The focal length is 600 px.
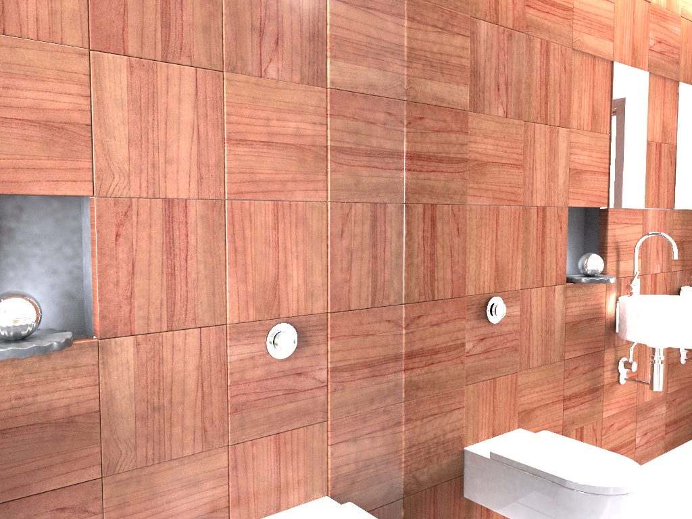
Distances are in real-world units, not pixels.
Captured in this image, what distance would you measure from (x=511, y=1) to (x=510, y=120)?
0.30 m

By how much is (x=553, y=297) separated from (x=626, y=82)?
52 centimetres

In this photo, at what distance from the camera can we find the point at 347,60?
171cm

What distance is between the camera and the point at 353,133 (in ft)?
5.70

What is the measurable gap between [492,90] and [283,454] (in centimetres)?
114

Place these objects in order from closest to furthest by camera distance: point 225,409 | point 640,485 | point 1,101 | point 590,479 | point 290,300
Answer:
1. point 1,101
2. point 640,485
3. point 590,479
4. point 225,409
5. point 290,300

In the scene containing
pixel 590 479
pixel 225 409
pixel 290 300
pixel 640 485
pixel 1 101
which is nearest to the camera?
pixel 1 101

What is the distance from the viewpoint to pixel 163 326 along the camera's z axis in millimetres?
1434

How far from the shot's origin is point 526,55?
1.51 meters

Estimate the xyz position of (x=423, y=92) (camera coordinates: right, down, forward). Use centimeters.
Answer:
(23, -50, 180)

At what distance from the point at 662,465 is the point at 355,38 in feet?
4.38

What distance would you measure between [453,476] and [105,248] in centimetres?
116

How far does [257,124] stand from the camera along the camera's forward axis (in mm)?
1552

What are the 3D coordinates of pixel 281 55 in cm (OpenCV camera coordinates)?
(-17, -54, 159)

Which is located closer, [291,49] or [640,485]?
[640,485]

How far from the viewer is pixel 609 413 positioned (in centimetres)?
137

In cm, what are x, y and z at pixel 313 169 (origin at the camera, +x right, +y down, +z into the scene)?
(-9, -25, 167)

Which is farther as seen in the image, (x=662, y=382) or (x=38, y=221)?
(x=38, y=221)

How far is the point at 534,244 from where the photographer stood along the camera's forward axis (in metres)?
1.51

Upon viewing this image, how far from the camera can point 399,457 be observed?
6.31 ft

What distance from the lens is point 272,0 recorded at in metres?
1.56

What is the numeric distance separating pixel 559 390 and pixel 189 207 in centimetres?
101

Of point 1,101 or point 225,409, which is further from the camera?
point 225,409
